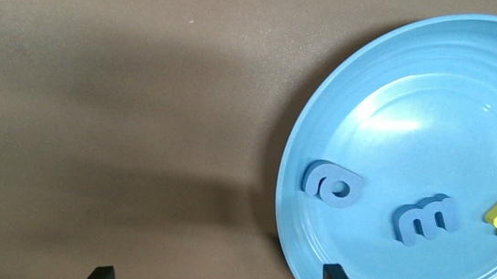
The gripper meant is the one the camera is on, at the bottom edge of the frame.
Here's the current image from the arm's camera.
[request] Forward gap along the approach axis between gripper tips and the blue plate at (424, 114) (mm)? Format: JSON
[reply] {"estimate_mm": 49}
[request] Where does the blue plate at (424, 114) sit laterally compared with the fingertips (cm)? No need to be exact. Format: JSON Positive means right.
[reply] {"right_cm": 12}
